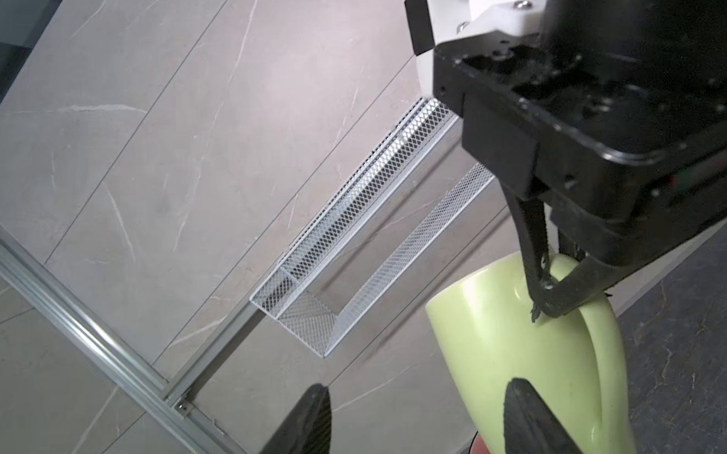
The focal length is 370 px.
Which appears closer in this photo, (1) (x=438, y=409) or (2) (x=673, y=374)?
(2) (x=673, y=374)

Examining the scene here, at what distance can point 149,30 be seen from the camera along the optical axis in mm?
609

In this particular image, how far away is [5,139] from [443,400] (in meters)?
0.85

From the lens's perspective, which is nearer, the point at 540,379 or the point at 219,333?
the point at 540,379

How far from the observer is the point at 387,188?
1.714 feet

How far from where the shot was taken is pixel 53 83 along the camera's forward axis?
665 mm

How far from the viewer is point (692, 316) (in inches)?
15.89

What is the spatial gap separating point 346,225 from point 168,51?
1.245ft

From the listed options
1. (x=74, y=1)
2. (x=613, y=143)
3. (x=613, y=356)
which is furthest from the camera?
(x=74, y=1)

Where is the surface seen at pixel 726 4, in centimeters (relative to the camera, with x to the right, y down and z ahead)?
(6.7, -3.9, 5.6)

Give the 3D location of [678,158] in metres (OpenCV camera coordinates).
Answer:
(0.055, -0.011, 0.056)

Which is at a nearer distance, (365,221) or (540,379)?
(540,379)

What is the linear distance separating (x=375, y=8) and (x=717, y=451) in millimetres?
623

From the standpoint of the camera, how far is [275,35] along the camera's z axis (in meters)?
0.57

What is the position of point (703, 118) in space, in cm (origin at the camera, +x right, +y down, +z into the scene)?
(6.6, -1.9, 6.1)

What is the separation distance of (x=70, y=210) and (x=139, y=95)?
0.23 meters

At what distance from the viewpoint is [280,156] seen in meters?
0.61

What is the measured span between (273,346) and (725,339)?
0.65 metres

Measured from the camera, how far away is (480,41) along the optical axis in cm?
9.9

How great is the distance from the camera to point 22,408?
63.1cm

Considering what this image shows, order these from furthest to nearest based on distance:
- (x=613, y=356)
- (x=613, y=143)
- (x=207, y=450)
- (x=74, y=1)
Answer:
(x=207, y=450), (x=74, y=1), (x=613, y=356), (x=613, y=143)

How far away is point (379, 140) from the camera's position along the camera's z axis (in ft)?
1.87

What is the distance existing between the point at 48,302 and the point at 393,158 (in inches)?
25.18
